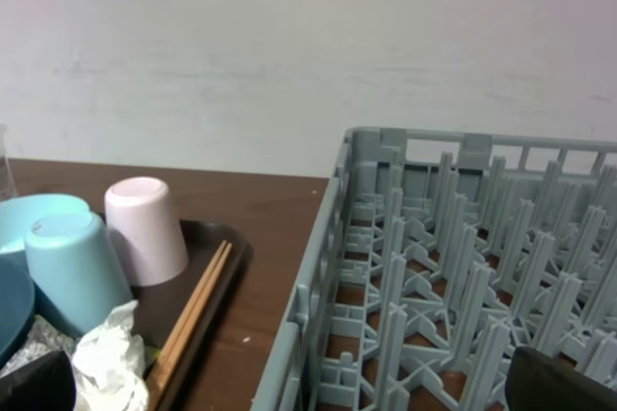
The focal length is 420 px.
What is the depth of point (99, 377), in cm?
26.4
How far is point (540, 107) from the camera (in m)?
0.53
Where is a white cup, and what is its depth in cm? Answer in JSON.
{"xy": [141, 214], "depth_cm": 35.6}
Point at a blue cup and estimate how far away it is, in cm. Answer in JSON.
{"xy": [75, 265], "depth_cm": 30.4}
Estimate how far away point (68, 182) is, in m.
0.61
